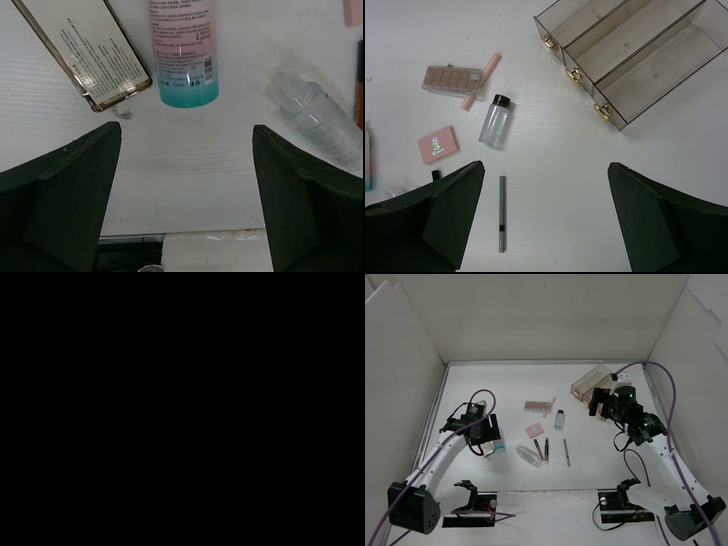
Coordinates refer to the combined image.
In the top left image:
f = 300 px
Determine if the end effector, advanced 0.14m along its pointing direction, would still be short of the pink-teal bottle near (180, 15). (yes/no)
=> No.
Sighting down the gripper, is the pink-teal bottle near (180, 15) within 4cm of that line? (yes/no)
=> Yes.
